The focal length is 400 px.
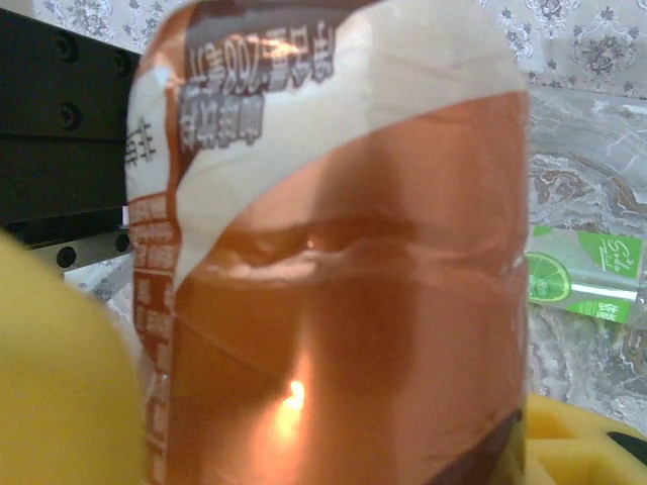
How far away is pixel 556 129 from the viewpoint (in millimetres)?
451

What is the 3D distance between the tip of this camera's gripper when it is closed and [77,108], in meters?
0.09

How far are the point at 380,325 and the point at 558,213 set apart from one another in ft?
1.33

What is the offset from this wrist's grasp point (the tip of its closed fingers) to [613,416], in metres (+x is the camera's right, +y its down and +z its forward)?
(0.202, 0.087, 0.182)

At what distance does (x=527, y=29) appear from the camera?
489mm

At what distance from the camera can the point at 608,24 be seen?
0.42m

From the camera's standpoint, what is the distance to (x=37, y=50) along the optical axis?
0.272 ft

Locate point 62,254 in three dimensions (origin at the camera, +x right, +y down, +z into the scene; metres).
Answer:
(-0.077, 0.003, 0.115)

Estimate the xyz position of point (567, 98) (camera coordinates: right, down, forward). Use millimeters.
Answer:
(294, -175, 473)

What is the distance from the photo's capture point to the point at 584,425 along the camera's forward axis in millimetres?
63

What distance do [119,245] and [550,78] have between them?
0.57 metres

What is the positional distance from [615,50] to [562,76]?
0.222 ft

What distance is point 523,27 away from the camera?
492 mm

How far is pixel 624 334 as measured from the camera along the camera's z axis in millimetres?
302

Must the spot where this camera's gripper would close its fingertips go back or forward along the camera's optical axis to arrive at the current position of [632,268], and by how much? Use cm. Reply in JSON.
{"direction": "forward", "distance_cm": 18.1}

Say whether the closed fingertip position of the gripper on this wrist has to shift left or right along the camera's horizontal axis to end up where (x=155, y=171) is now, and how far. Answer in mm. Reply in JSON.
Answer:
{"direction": "left", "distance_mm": 28}

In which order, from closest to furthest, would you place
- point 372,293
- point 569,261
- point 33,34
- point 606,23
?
1. point 372,293
2. point 33,34
3. point 569,261
4. point 606,23

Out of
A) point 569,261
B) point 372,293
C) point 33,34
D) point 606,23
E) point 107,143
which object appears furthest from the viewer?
point 606,23

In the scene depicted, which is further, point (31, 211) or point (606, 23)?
point (606, 23)

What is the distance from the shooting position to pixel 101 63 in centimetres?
9.8

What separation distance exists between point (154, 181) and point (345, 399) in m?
0.04

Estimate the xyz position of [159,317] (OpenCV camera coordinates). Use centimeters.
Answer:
(-2.6, 1.2, 6.1)

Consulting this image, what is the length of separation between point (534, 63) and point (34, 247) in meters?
0.59

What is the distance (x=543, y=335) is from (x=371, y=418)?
333 mm

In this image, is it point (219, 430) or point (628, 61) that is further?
point (628, 61)

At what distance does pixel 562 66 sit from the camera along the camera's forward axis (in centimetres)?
49.0

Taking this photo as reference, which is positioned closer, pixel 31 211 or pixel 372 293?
pixel 372 293
